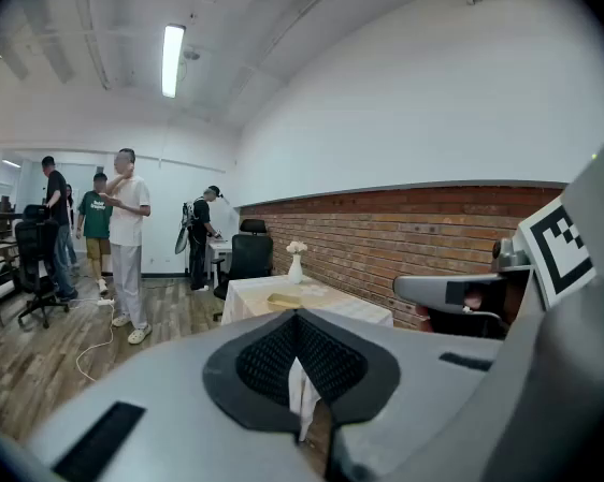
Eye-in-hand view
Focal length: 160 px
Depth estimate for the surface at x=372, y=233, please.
41.7 inches
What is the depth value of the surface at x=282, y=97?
68.1 inches
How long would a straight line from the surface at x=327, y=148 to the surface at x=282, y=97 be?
55.9 inches
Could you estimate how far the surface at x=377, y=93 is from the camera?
31.7 inches
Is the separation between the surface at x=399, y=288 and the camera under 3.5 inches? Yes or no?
no
